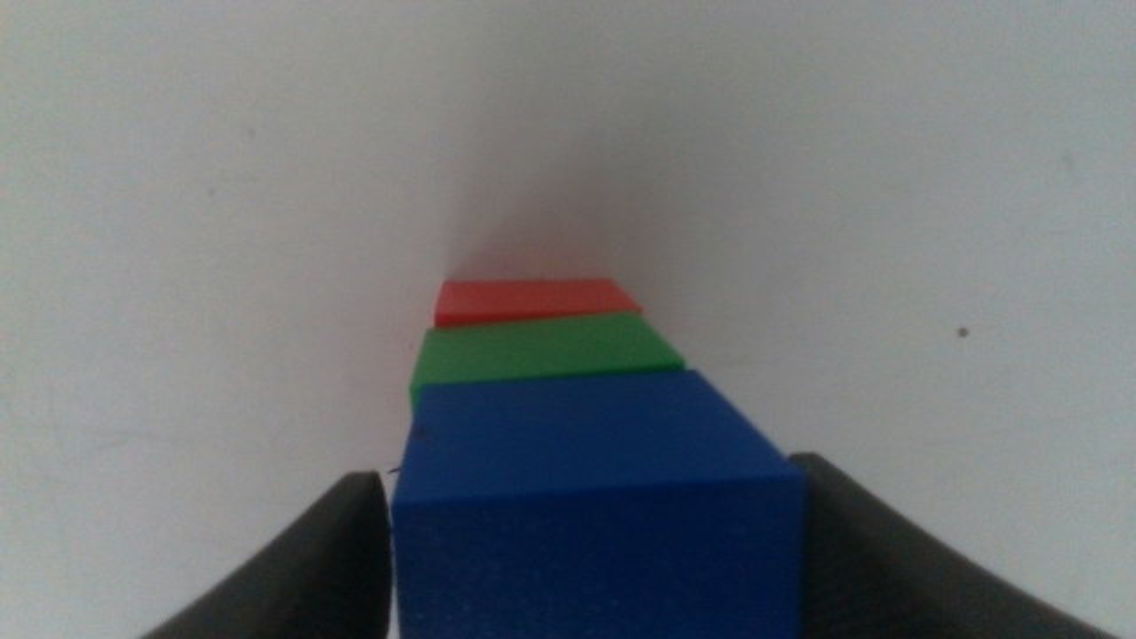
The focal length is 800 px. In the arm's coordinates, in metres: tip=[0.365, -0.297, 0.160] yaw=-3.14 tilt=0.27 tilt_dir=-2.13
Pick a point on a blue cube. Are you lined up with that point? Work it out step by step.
Blue cube: at (595, 522)
Going straight down, the gripper lands at: (602, 516)
Gap right in the picture ~ -0.002 m
Gap up in the picture ~ 0.002 m
Picture right, in the arm's axes = (cos(yaw), sin(yaw)) = (cos(-3.14), sin(-3.14)) = (-1.000, -0.002)
Picture up, in the arm's axes = (-sin(yaw), cos(yaw)) = (0.002, -1.000)
Move = gap right * picture right + gap up * picture up = -0.002 * (-1.000, -0.002) + 0.002 * (0.002, -1.000) = (0.002, -0.002) m
New position = tip + move = (0.365, -0.297) + (0.002, -0.002) = (0.367, -0.299) m
Length of the move = sqrt(0.002**2 + (-0.002)**2) = 0.003 m
Lined up (within 0.02 m)? 0.003 < 0.02, so yes
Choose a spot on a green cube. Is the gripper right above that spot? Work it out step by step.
Green cube: at (531, 352)
Going straight down, the gripper lands at: (602, 516)
Gap right in the picture ~ -0.003 m
Gap up in the picture ~ 0.013 m
Picture right, in the arm's axes = (cos(yaw), sin(yaw)) = (cos(-3.14), sin(-3.14)) = (-1.000, -0.002)
Picture up, in the arm's axes = (-sin(yaw), cos(yaw)) = (0.002, -1.000)
Move = gap right * picture right + gap up * picture up = -0.003 * (-1.000, -0.002) + 0.013 * (0.002, -1.000) = (0.003, -0.013) m
New position = tip + move = (0.365, -0.297) + (0.003, -0.013) = (0.368, -0.310) m
Length of the move = sqrt(0.003**2 + (-0.013)**2) = 0.013 m
Lined up (within 0.02 m)? 0.013 < 0.02, so yes
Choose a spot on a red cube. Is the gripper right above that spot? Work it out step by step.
Red cube: at (531, 297)
Going straight down, the gripper lands at: (602, 516)
Gap right in the picture ~ 0.002 m
Gap up in the picture ~ 0.020 m
Picture right, in the arm's axes = (cos(yaw), sin(yaw)) = (cos(-3.14), sin(-3.14)) = (-1.000, -0.002)
Picture up, in the arm's axes = (-sin(yaw), cos(yaw)) = (0.002, -1.000)
Move = gap right * picture right + gap up * picture up = 0.002 * (-1.000, -0.002) + 0.020 * (0.002, -1.000) = (-0.002, -0.020) m
New position = tip + move = (0.365, -0.297) + (-0.002, -0.020) = (0.363, -0.317) m
Length of the move = sqrt((-0.002)**2 + (-0.020)**2) = 0.02010 m
Lined up (within 0.02 m)? 0.02010 >= 0.02, so no
